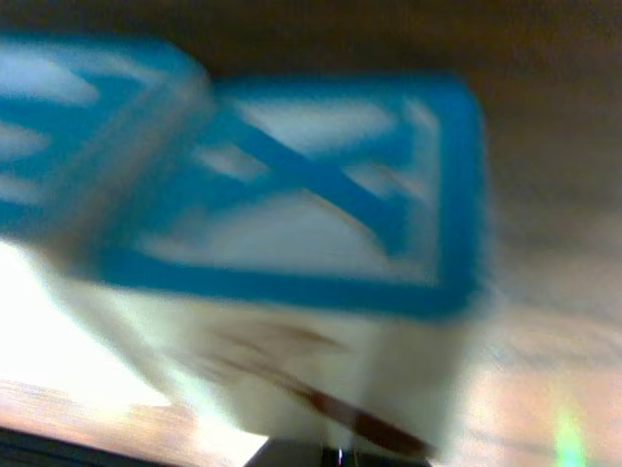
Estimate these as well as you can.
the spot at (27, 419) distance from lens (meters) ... 0.24
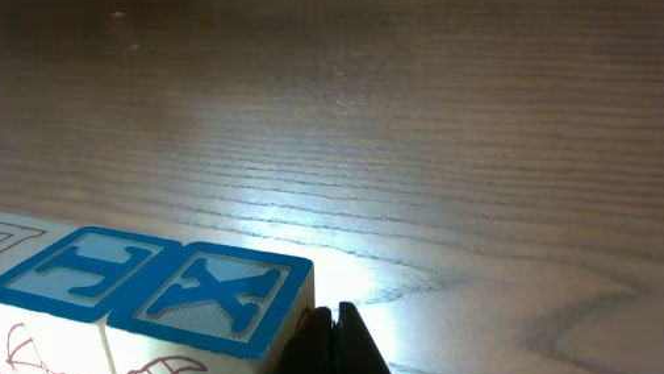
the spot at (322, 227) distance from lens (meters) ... 0.23
